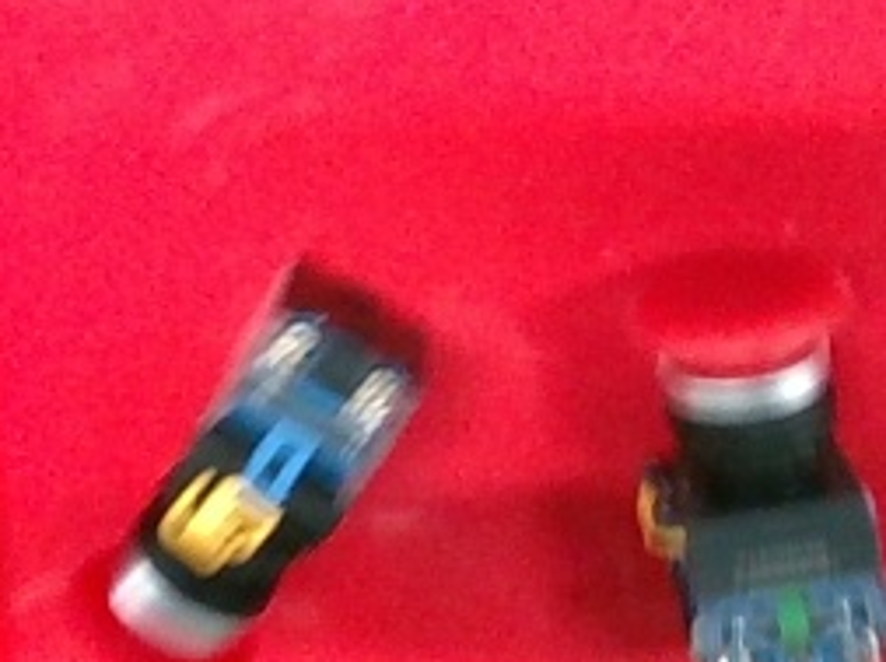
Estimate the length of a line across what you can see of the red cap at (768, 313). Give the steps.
Actual size ~ 3.8 cm
Edge pixels: (639, 313), (845, 313)
Size in pixels = 845 - 639 = 206 px
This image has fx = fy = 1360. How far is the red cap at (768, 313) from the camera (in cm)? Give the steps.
Depth = focal length * actual size / size in pixels = 1360 * 3.8 / 206 = 25.1 cm
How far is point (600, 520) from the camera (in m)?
0.268
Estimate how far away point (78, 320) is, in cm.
26.6
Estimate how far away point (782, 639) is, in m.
0.238
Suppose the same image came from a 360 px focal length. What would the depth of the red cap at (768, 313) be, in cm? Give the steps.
Depth = focal length * actual size / size in pixels = 360 * 3.8 / 206 = 6.6 cm
